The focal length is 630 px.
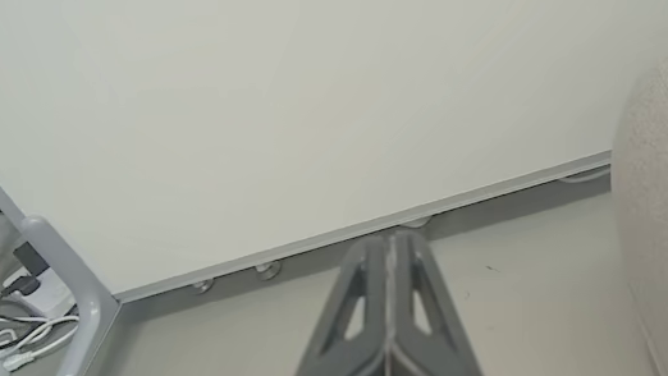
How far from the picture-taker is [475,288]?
2.515 ft

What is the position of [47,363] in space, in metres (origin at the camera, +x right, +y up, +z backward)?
(-0.443, -0.272, -1.024)

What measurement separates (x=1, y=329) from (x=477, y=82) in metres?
0.908

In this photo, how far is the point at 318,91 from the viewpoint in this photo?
740mm

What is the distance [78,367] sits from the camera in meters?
0.856

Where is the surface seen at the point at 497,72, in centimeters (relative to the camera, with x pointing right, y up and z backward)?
(18.9, 13.5, -71.8)

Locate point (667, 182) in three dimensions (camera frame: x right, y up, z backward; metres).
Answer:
(0.194, 0.003, -0.356)

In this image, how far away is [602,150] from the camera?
30.46 inches

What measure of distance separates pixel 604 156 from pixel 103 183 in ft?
2.112

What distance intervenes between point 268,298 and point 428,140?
335 millimetres

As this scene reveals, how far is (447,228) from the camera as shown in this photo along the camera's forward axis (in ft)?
2.889

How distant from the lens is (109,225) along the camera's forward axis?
87.3 cm

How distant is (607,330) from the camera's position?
64.2cm

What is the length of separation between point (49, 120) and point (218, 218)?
0.782ft

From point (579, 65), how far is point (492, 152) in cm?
15.0

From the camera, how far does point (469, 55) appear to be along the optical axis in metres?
0.707

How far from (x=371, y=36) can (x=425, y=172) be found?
19.9cm

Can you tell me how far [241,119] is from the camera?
0.768m
